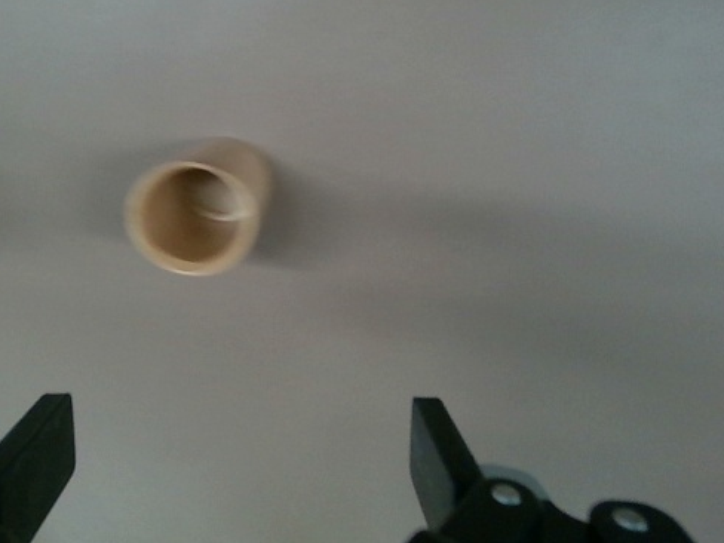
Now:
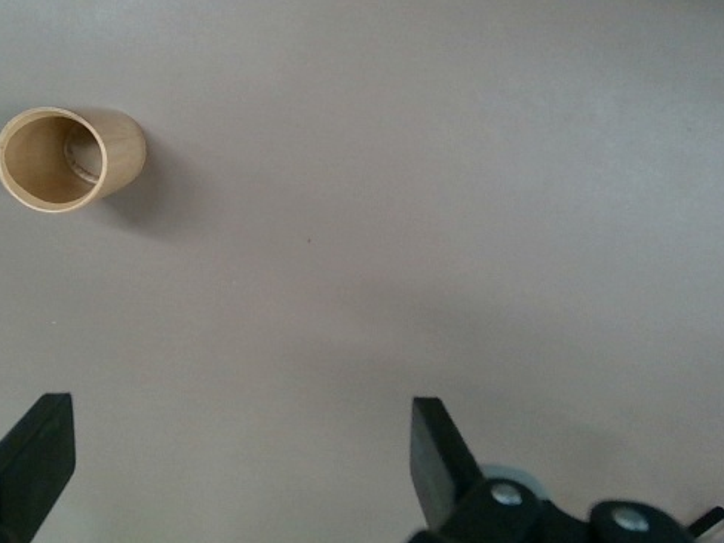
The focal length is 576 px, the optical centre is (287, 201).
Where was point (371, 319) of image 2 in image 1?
[541, 324]
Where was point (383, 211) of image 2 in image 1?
[544, 205]
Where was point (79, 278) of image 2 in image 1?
[219, 318]
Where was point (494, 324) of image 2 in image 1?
[685, 313]
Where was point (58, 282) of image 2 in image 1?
[198, 325]
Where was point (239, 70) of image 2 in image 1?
[363, 73]
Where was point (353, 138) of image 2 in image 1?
[502, 130]
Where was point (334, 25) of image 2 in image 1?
[467, 4]
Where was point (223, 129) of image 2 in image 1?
[353, 142]
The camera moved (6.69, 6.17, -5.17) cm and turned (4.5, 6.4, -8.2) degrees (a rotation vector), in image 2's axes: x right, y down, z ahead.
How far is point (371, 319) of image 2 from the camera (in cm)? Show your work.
Match in image 1: (541, 324)
Lens distortion: small
Corrected for the turn = (541, 324) rotated by (-4.5, -6.4, 8.2) degrees = (450, 396)
Parallax in x = 450 - 371 = 79 px
Pixels from centre = 450 - 287 = 163 px
Depth = (focal length * move right - pixels from centre * move ahead) / parallax = (576 * 6.69 - 163 * (-5.17)) / 79 = (3853.44 - (-842.71)) / 79 = 4696.15 / 79 = 59.4 cm
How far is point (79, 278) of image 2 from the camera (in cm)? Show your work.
Match in image 1: (219, 318)
Lens distortion: small
Corrected for the turn = (219, 318) rotated by (-4.5, -6.4, 8.2) degrees = (131, 353)
Parallax in y = 353 - 278 = 75 px
Pixels from centre = 353 - 201 = 152 px
Depth = (focal length * move down - pixels from centre * move ahead) / parallax = (576 * 6.17 - 152 * (-5.17)) / 75 = (3553.92 - (-785.84)) / 75 = 4339.76 / 75 = 57.9 cm
